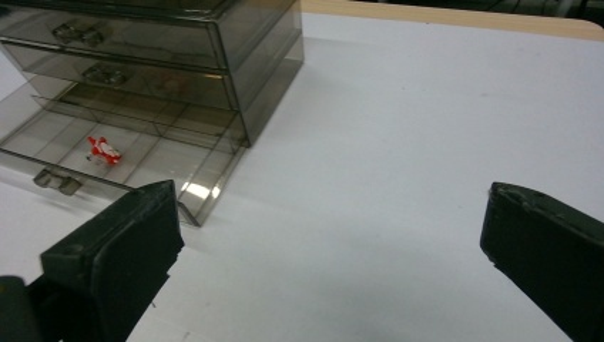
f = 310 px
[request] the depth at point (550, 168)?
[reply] Somewhere near 22.0 cm.
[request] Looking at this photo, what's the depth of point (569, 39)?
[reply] Looks like 31.7 cm.
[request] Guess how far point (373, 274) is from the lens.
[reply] Depth: 18.1 cm.
